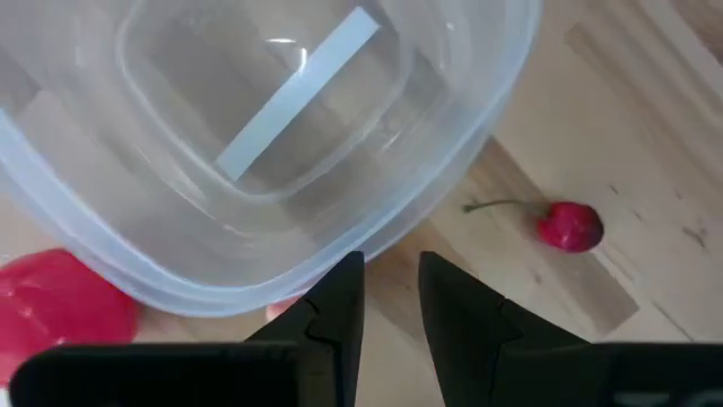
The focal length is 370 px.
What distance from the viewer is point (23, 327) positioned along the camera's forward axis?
12.6cm

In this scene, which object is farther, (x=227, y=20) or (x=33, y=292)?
(x=227, y=20)

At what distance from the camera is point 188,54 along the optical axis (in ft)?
0.50

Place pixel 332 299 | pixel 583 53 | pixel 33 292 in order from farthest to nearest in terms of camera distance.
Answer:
pixel 583 53, pixel 33 292, pixel 332 299

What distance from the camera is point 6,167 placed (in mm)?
158

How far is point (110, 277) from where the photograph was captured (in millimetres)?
146

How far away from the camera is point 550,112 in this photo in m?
0.15

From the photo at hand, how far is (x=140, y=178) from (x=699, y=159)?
23.8 centimetres

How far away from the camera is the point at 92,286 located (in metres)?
0.14

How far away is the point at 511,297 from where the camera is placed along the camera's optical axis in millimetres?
159

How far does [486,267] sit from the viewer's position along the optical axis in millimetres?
158

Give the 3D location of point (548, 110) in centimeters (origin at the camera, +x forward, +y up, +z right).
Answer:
(15.1, 4.0, 7.6)

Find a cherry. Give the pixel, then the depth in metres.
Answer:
(567,227), 0.144 metres

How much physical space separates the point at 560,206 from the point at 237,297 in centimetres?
14.2

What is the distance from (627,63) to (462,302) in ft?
0.46

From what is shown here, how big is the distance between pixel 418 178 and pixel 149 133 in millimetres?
117

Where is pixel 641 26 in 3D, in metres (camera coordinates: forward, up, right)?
(0.147, 0.073, 0.113)
